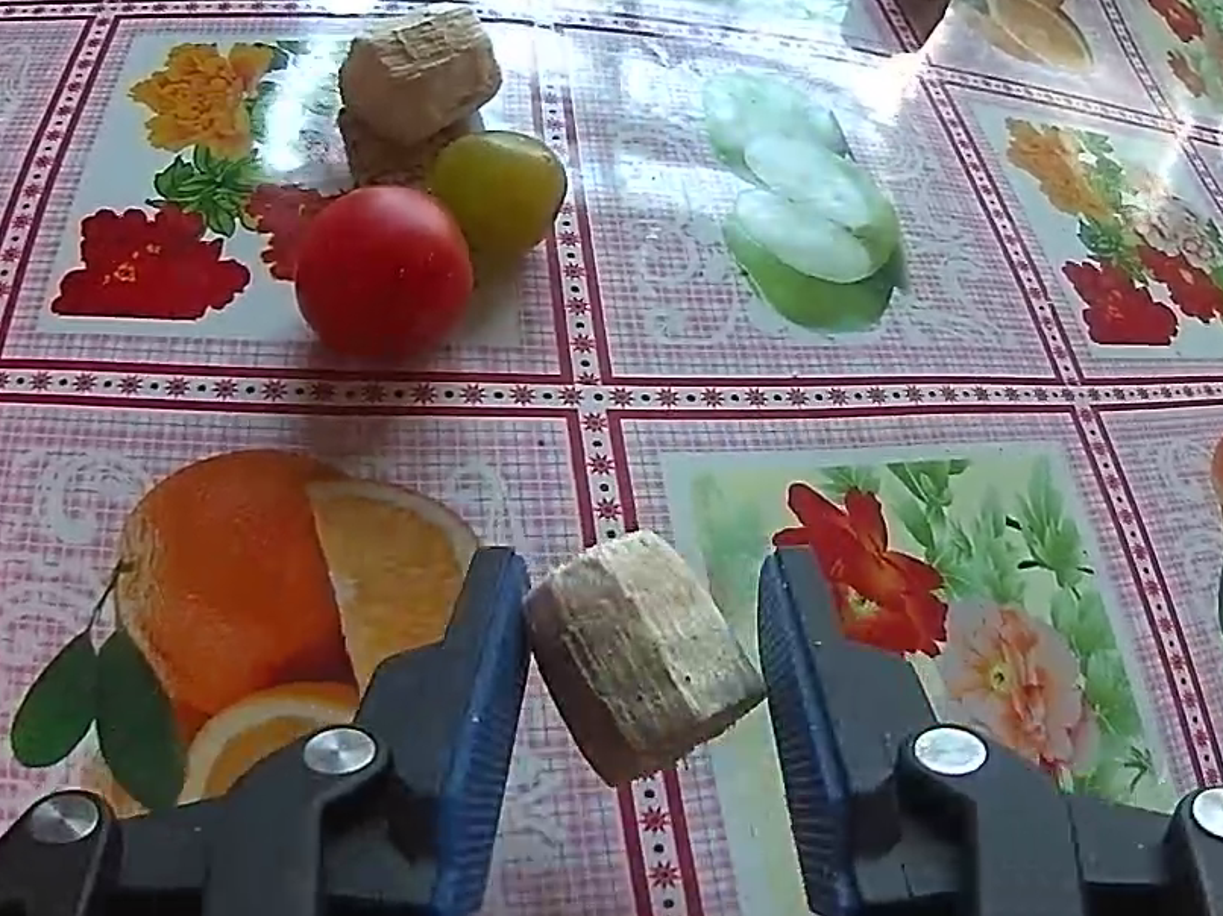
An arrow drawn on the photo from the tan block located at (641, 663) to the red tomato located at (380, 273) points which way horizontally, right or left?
left
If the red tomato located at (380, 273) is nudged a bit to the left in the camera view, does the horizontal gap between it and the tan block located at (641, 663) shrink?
no
